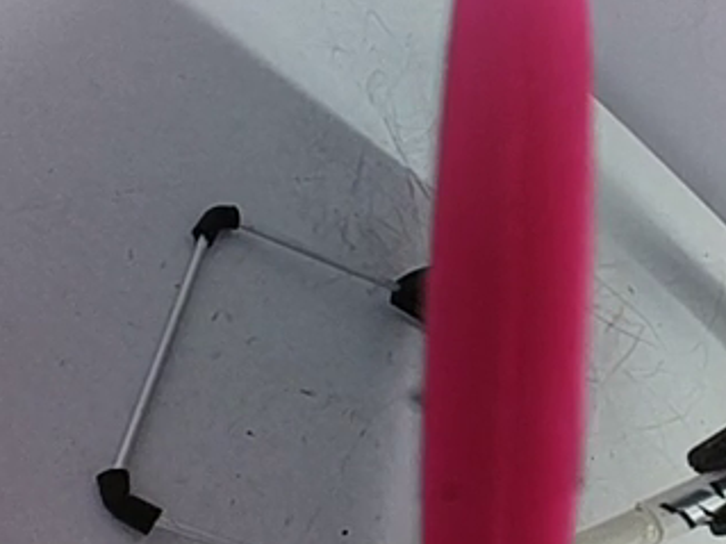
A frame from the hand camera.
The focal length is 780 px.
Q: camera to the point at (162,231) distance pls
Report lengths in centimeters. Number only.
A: 33.9
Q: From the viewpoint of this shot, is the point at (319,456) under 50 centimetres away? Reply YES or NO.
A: YES
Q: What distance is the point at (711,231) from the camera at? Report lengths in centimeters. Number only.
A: 66.8
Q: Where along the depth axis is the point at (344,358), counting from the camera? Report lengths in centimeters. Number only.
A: 35.5
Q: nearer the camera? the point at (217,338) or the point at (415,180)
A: point at (217,338)
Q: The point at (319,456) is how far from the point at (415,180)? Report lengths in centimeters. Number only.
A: 20.1
